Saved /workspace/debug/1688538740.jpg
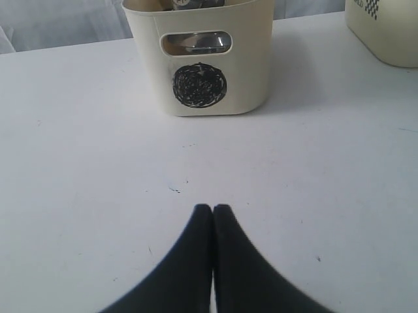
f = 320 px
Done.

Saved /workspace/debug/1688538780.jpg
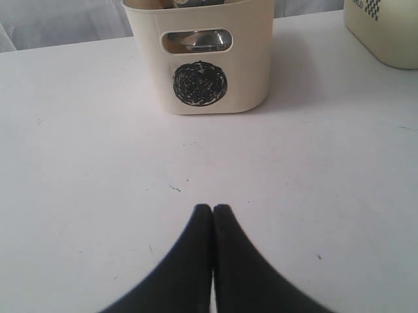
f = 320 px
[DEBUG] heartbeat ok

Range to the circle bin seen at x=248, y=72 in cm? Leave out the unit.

38.2

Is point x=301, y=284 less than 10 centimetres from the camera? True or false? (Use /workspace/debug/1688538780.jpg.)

False

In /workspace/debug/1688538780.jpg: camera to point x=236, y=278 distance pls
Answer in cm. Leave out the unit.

7.1

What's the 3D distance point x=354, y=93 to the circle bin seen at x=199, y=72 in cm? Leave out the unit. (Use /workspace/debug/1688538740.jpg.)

21.5

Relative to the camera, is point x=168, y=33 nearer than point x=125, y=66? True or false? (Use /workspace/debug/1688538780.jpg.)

True

